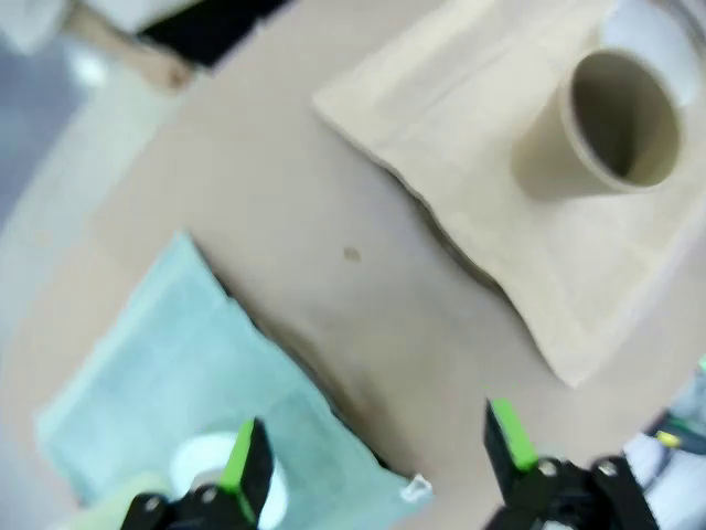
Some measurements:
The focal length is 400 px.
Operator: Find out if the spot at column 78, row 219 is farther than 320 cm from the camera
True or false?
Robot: false
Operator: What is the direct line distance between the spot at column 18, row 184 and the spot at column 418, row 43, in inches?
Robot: around 73.9 in
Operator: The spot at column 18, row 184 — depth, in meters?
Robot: around 1.336 m
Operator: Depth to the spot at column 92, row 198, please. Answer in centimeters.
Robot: around 130.4 cm
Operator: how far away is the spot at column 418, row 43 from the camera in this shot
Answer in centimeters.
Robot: around 33.4 cm
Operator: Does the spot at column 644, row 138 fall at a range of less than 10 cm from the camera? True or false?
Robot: false
